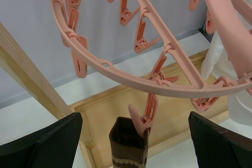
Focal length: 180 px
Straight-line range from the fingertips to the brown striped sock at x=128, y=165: 0.100m.
